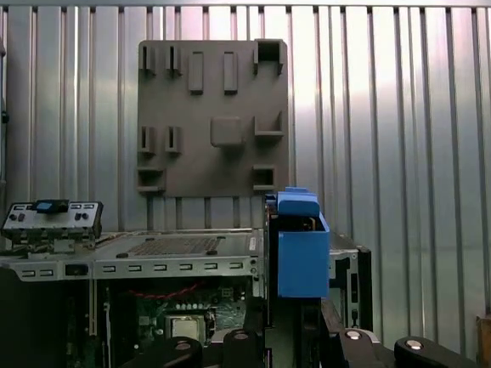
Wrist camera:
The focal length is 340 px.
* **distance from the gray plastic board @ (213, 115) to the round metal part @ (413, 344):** 40.3 cm
